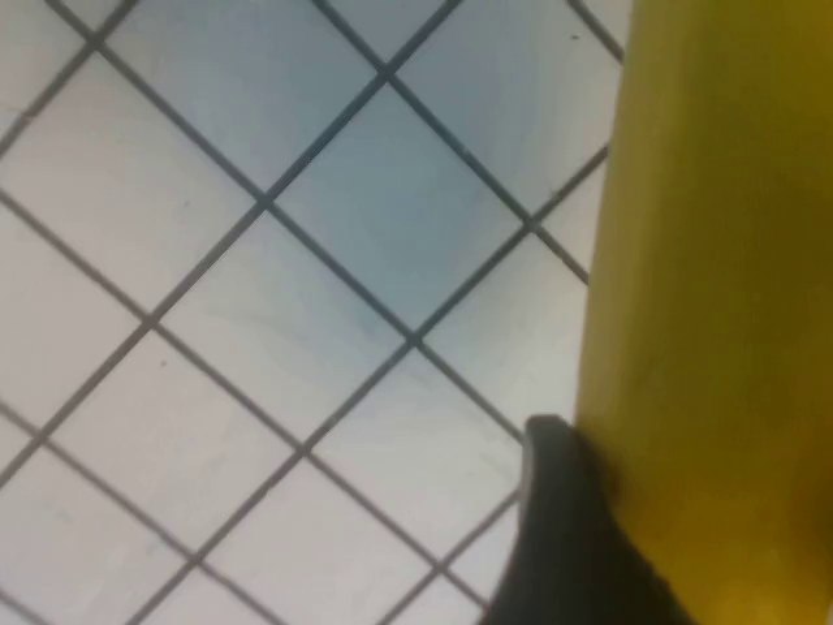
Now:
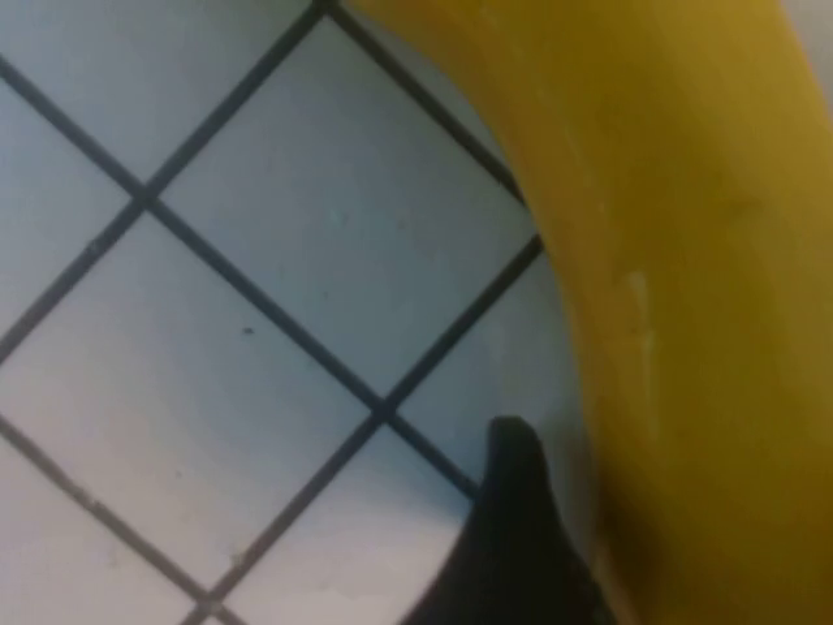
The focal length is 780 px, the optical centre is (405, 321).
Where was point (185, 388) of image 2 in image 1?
[519, 81]
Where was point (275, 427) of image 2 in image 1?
[573, 109]
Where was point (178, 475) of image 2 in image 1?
[513, 138]
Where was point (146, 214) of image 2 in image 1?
out of view
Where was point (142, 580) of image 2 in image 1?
[487, 205]
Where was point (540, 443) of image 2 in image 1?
on the gripper
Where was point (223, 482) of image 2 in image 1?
[539, 144]
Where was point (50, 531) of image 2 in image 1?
[433, 172]
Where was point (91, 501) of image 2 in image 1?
[459, 153]
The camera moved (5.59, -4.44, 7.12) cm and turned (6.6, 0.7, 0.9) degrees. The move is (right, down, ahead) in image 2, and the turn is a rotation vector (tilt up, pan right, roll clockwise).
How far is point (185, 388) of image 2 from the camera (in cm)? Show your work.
Same point in image 1: (519, 81)
Lens distortion: small
With the camera's turn undone = (519, 81) rotated by (-6.6, -0.7, -0.9) degrees = (503, 175)
Disparity in x = 503 − 185 = 318 px
Pixels from centre = 503 − 405 = 98 px
Depth = (focal length × move right − pixels from centre × move ahead) ÷ disparity = (780 × 5.59 − 98 × 7.12) ÷ 318 = (4360.2 − 697.76) ÷ 318 = 3662.44 ÷ 318 = 11.5 cm
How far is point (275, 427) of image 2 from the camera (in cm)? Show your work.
Same point in image 1: (573, 109)
Lens distortion: small
With the camera's turn undone = (573, 109) rotated by (-6.6, -0.7, -0.9) degrees = (557, 201)
Disparity in x = 557 − 275 = 282 px
Pixels from centre = 557 − 405 = 152 px
Depth = (focal length × move right − pixels from centre × move ahead) ÷ disparity = (780 × 5.59 − 152 × 7.12) ÷ 282 = (4360.2 − 1082.24) ÷ 282 = 3277.96 ÷ 282 = 11.6 cm
